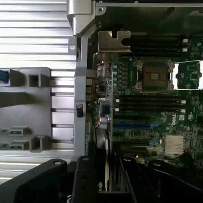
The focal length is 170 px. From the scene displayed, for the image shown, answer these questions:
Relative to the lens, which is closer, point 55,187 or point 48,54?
point 55,187

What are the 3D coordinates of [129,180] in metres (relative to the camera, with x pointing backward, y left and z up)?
(-0.085, -0.014, -0.040)

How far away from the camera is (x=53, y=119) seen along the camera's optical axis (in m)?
0.41

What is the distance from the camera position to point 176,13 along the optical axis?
0.903 ft

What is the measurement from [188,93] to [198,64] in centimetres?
6.8

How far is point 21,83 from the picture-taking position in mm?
401

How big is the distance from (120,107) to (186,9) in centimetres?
21.9

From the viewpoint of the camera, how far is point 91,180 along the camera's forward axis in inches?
3.30

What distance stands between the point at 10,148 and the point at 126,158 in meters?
0.37

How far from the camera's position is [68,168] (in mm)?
104

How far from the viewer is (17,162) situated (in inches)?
16.31

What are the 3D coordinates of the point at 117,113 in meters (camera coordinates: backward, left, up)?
(-0.396, -0.038, -0.028)

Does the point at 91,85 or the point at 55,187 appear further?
the point at 91,85

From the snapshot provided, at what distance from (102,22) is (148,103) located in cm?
20.2

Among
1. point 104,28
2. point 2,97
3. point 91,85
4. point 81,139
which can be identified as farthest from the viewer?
point 91,85

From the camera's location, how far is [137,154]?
39.8 cm

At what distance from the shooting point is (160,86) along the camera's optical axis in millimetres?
393
